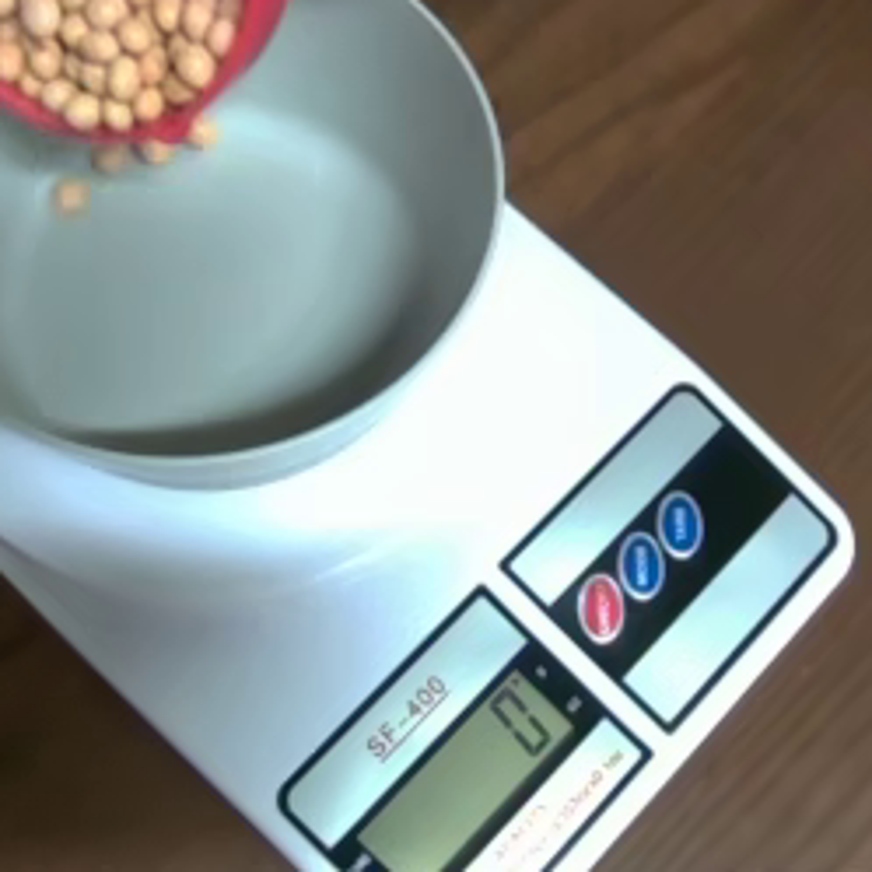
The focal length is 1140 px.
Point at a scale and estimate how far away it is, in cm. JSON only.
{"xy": [439, 635], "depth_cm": 25.7}
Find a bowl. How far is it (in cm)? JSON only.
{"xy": [197, 323], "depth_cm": 25.2}
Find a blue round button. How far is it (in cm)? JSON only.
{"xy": [681, 527], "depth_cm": 27.2}
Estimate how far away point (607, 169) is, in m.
0.32
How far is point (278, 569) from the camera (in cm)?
24.5
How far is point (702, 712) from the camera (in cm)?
26.5
